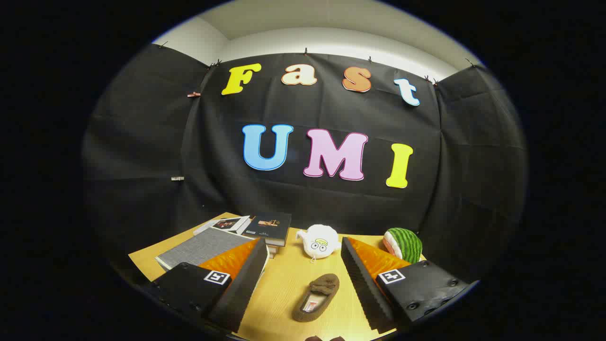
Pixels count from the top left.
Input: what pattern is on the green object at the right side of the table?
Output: It has dark and light green stripes like a watermelon rind.
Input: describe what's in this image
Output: A gripper's two jaws reach over a wooden table holding a brown shoe, a white plush toy, a green striped item and some books, with colorful cutout letters on a black curtain behind.
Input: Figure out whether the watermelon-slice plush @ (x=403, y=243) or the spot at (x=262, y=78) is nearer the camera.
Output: The watermelon-slice plush @ (x=403, y=243).
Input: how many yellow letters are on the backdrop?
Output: There are two yellow letters.
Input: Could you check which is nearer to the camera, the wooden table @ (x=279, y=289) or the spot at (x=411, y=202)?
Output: The wooden table @ (x=279, y=289).
